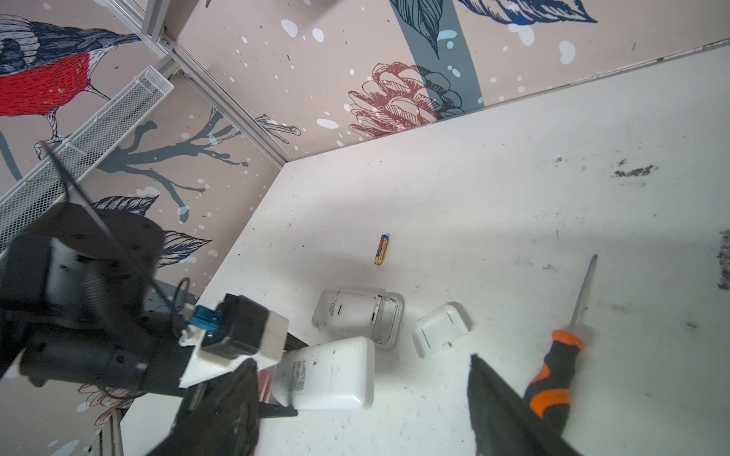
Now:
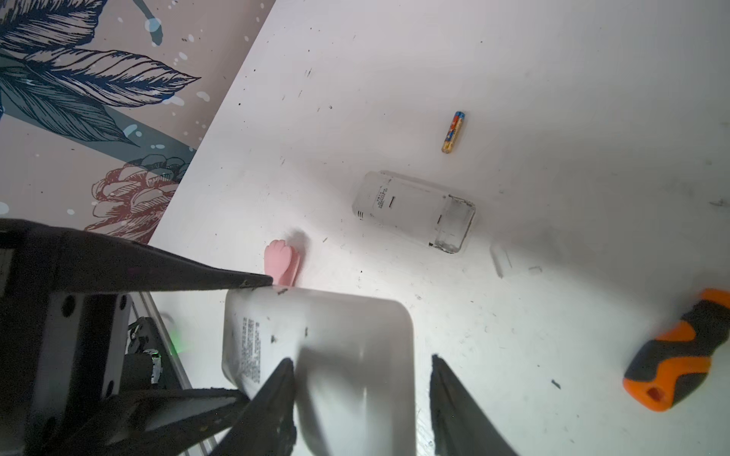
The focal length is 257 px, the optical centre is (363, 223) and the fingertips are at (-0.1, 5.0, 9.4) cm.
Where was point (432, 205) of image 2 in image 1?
[367, 306]
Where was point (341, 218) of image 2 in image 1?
[305, 333]
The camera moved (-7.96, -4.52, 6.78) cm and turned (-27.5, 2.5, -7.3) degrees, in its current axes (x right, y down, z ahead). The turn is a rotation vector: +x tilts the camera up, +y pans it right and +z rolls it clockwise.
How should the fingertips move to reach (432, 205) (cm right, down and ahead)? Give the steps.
Same point in image 1: (367, 306)
Lens distortion: small
Without the rotation = (367, 306) rotated by (27.5, -2.5, 7.3) degrees = (353, 179)
Disparity in x = 353 - 432 = -79 px
Pixels from centre = 353 - 363 = -10 px
Depth = (focal length * move right - pixels from centre * move ahead) / disparity = (257 * (-7.96) - (-10) * 6.78) / (-79) = (-2045.72 - (-67.8)) / (-79) = -1977.92 / (-79) = 25.0 cm
Right of the camera = (x - centre x) * depth / focal length = (432 - 363) * 25.0 / 257 = 6.7 cm
Down from the camera = (y - centre y) * depth / focal length = (205 - 223) * 25.0 / 257 = -1.8 cm
From the fingertips = (right, down, depth) - fingertips = (6.7, -1.8, 25.0) - (-0.1, 5.0, 9.4) = (6.8, -6.8, 15.6) cm
If I closed now, would that point be between the fingertips? no
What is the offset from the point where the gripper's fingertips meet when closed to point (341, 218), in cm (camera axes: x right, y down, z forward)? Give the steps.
Same point in image 1: (305, 333)
Lens distortion: small
Without the rotation = (305, 333) rotated by (27.5, -2.5, 7.3) degrees = (293, 196)
Disparity in x = 293 - 341 = -48 px
Pixels from centre = 293 - 363 = -70 px
Depth = (focal length * move right - pixels from centre * move ahead) / disparity = (257 * (-7.96) - (-70) * 6.78) / (-48) = (-2045.72 - (-474.6)) / (-48) = -1571.12 / (-48) = 32.7 cm
Right of the camera = (x - centre x) * depth / focal length = (341 - 363) * 32.7 / 257 = -2.8 cm
Down from the camera = (y - centre y) * depth / focal length = (218 - 223) * 32.7 / 257 = -0.6 cm
From the fingertips = (right, down, depth) - fingertips = (-2.8, -0.6, 32.7) - (-0.1, 5.0, 9.4) = (-2.7, -5.6, 23.3) cm
If I closed now, would that point be between the fingertips? no
